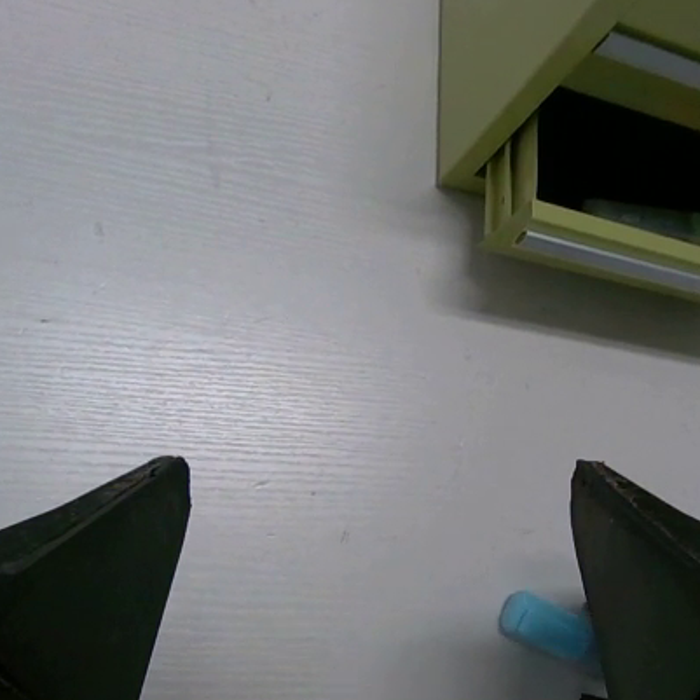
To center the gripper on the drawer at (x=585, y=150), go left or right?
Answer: right
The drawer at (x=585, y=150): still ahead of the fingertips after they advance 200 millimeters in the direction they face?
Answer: yes
